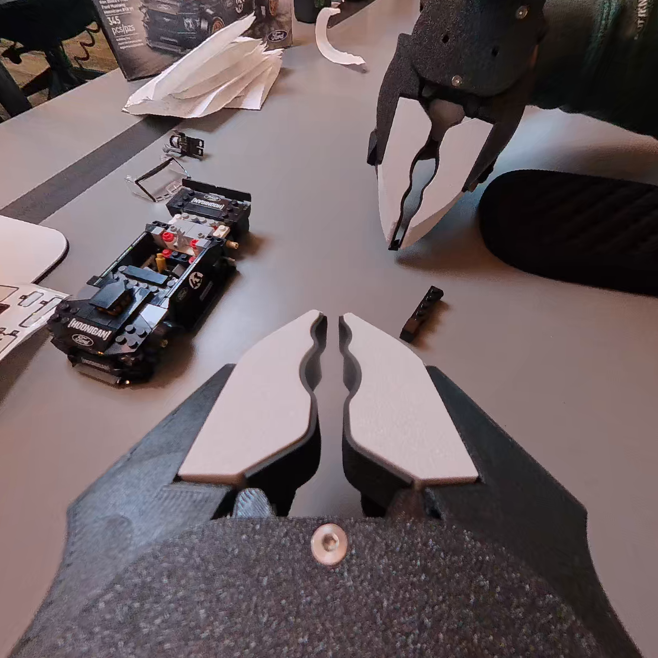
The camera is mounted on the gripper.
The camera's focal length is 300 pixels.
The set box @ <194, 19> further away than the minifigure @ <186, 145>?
Yes.
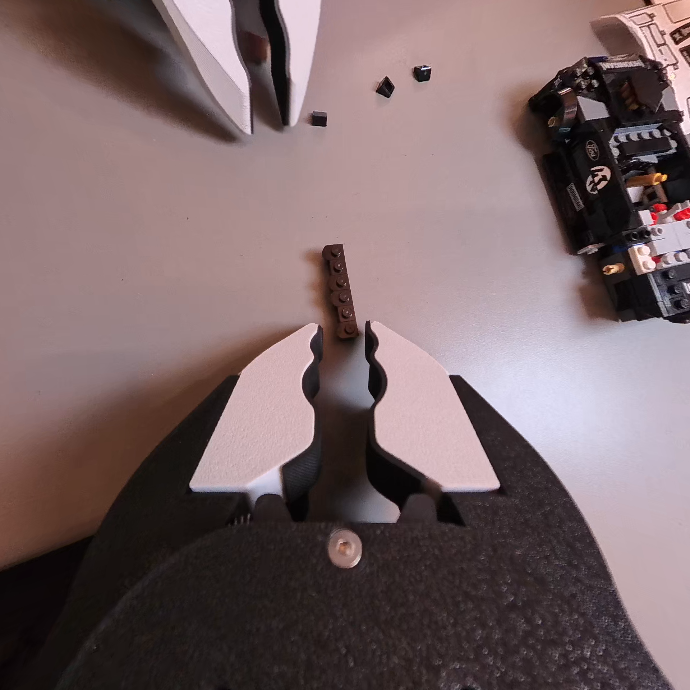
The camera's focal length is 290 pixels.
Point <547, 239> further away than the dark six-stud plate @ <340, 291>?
Yes.
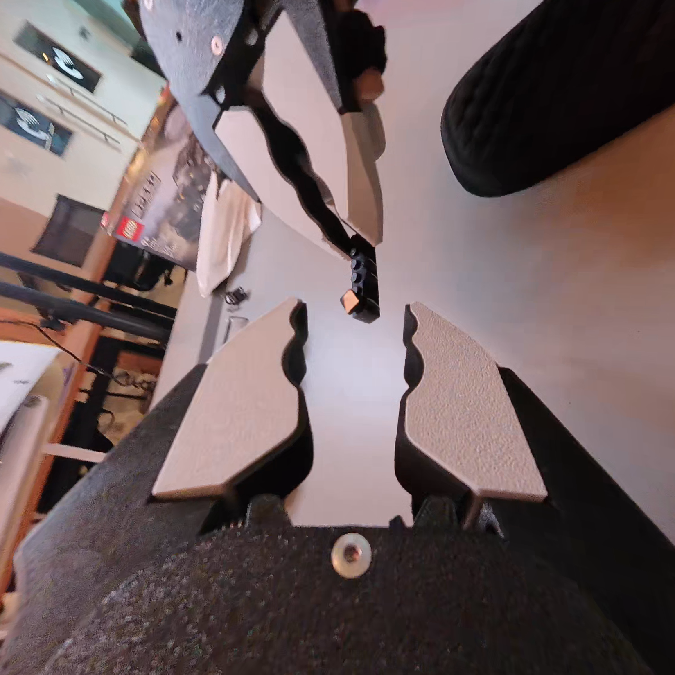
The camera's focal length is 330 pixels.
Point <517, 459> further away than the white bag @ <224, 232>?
No.
